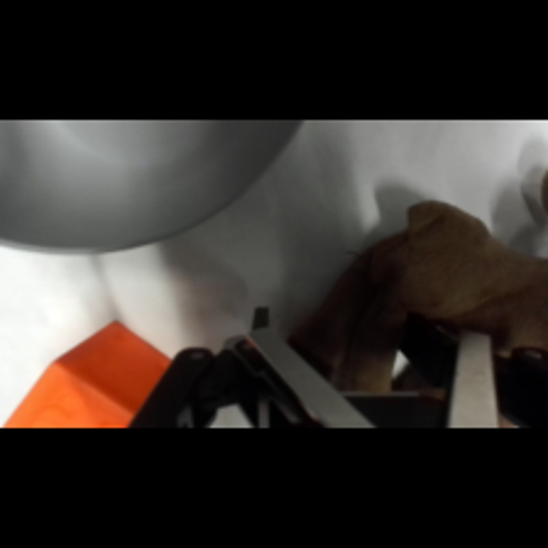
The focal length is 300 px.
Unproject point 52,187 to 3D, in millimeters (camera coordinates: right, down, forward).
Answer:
(-98, -40, 131)

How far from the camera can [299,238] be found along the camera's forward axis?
0.539 feet

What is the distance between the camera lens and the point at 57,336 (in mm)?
165

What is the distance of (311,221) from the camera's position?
0.16 meters

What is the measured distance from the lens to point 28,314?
0.16 metres

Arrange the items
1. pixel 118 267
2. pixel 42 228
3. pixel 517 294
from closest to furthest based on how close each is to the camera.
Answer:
pixel 42 228 < pixel 517 294 < pixel 118 267

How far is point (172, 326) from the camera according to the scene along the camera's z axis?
6.61 inches

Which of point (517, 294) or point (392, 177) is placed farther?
point (392, 177)

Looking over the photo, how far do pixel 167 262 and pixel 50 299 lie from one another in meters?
0.07

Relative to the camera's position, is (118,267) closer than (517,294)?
No

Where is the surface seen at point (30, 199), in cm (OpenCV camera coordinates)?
(-10.0, -3.2, 12.1)

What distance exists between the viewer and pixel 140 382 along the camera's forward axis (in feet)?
0.46

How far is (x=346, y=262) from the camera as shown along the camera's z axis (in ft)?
0.55

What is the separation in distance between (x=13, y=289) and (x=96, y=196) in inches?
3.08

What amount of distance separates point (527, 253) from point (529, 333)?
0.06 meters

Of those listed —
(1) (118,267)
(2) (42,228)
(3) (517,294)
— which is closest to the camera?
(2) (42,228)

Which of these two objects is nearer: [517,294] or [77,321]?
[517,294]

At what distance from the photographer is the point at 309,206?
6.38 inches

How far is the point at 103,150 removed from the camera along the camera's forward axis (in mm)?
148

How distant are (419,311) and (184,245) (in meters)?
0.12

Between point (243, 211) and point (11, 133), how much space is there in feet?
0.36

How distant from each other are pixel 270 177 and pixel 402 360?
12.9 cm

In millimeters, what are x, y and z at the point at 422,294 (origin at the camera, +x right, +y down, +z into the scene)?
(71, 8, 143)
